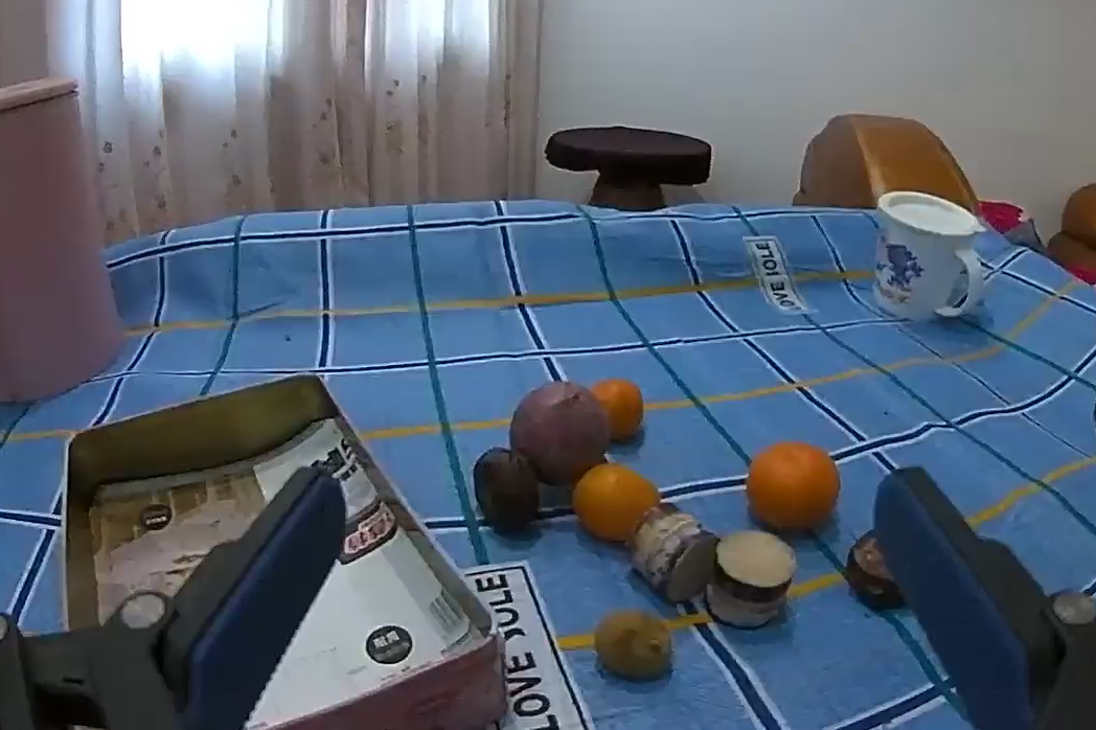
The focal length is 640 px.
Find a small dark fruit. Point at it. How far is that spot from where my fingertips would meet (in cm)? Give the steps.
Where the fingertips would meet: at (605, 457), depth ≈ 13.1 cm
Small dark fruit: at (506, 488), depth ≈ 27.6 cm
Ahead = object depth − fingertip depth = 27.6 − 13.1 = 14.5 cm
Right of the fingertips ≈ -4.5 cm
Down from the fingertips ≈ 5.4 cm
Total distance = √(ahead² + right² + down²) = √(14.5² + (-4.5)² + 5.4²) = 16.1 cm
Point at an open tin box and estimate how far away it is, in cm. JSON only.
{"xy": [373, 605], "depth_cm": 23.1}
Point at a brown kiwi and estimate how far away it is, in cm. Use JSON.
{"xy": [634, 641], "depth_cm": 20.8}
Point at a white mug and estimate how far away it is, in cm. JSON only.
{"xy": [922, 256], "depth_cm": 51.2}
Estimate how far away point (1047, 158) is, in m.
2.268
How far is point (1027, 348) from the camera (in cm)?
46.5
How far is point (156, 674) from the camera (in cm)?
5.0
